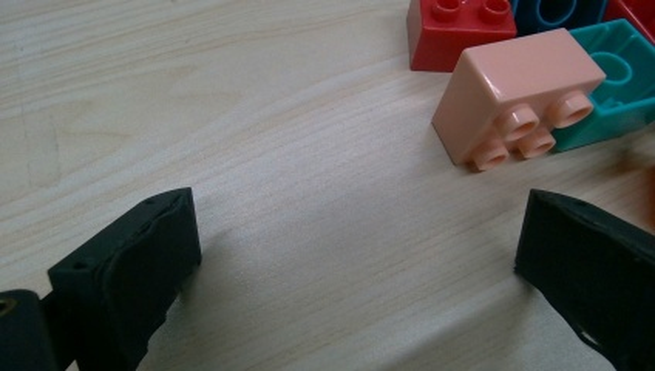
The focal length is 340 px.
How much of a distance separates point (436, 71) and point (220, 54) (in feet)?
0.281

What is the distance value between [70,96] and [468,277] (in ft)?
0.500

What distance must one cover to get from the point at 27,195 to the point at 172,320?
66 millimetres

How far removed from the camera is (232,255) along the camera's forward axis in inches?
3.88

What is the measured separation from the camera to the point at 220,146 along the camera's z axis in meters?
0.115

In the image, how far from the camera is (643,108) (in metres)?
0.094

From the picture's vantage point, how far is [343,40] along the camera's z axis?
0.449ft

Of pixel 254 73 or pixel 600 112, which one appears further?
pixel 254 73

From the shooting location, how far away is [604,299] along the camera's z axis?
6.3 centimetres

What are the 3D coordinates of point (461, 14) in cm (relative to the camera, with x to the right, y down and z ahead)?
(4.6, -5.9, 11.5)

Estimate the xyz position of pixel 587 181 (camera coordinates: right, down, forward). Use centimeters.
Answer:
(8.4, -0.1, 10.8)

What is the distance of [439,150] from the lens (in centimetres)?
11.3

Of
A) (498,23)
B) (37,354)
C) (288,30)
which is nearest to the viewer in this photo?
(37,354)

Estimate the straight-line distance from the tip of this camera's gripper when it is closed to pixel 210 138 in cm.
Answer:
5.6

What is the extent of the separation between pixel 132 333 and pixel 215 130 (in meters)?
0.073

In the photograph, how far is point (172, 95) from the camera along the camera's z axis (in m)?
0.125

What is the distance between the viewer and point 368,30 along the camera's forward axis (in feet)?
0.458

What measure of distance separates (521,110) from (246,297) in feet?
0.289

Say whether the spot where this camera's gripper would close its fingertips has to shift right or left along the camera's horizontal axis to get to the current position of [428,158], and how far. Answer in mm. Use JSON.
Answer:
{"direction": "right", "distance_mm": 24}

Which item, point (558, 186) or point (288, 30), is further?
point (288, 30)

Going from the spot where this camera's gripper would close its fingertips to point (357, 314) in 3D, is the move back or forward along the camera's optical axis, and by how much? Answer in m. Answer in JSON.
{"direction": "back", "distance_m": 0.022}

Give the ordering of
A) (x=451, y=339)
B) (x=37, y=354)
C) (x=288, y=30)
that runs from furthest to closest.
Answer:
1. (x=288, y=30)
2. (x=451, y=339)
3. (x=37, y=354)

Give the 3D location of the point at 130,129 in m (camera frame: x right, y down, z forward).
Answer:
(-0.070, -0.020, 0.118)

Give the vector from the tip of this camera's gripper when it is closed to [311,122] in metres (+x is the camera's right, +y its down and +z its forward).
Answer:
(-0.015, -0.030, 0.005)

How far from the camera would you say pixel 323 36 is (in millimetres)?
138

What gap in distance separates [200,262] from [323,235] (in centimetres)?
3.6

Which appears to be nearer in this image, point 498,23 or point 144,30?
point 498,23
